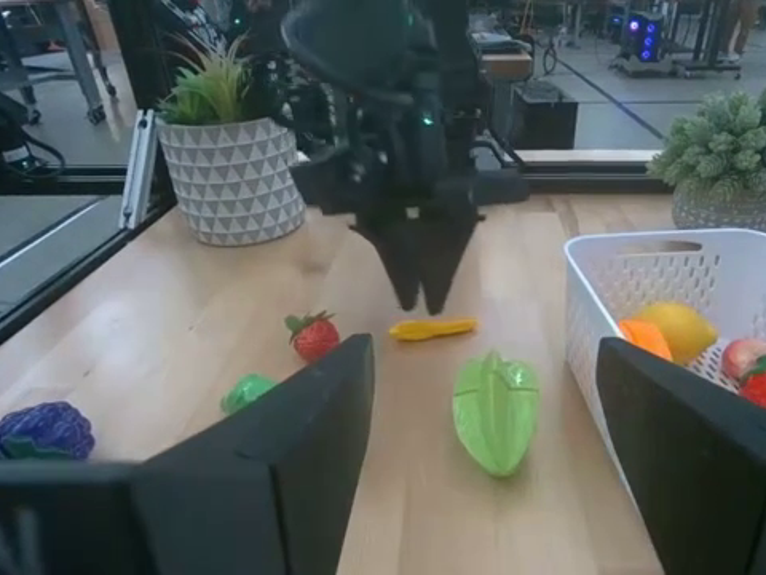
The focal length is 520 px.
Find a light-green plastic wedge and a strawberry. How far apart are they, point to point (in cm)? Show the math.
Light-green plastic wedge: pixel (495, 388), depth: about 29.5 cm
Strawberry: pixel (315, 341), depth: about 36.2 cm
Gap in the image plane: about 12.0 cm
Depth gap = 36.2 - 29.5 = 6.7 cm
Straight-line distance = sqrt(gap in the image plane^2 + depth gap^2) = sqrt(12.0^2 + 6.7^2) = 13.7 cm
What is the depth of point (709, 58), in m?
4.609
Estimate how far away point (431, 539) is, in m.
0.256
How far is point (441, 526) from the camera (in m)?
0.262
